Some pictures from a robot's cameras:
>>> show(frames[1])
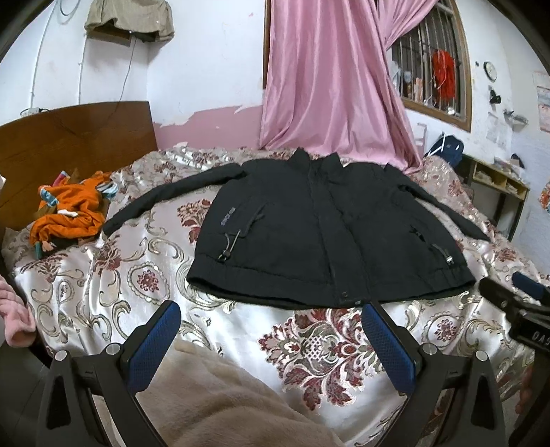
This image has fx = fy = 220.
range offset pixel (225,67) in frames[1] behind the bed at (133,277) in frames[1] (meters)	0.949
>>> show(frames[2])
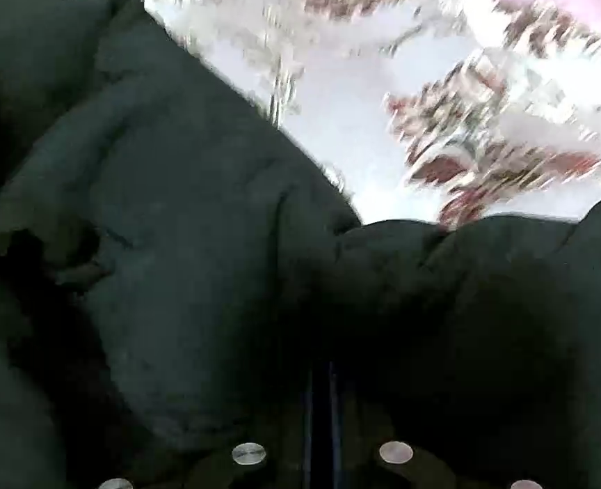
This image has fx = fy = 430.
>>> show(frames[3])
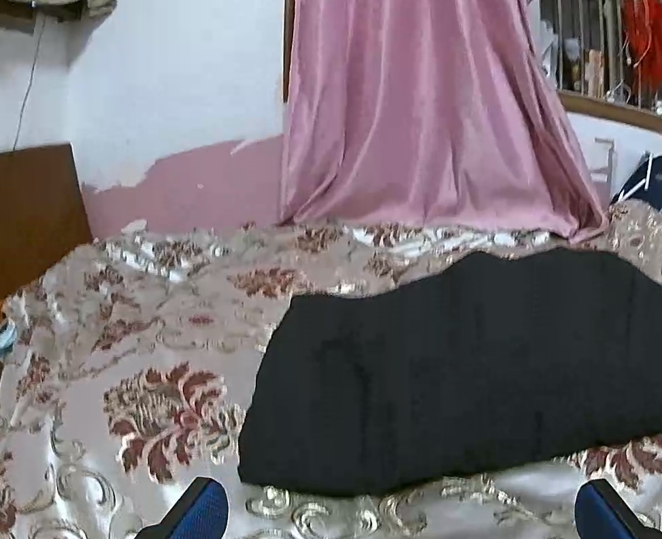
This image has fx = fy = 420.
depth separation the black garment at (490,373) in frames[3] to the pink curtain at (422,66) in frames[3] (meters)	0.972
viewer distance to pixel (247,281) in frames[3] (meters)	0.753
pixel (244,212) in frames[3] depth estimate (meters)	1.516
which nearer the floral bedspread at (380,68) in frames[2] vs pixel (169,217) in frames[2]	pixel (169,217) in frames[2]
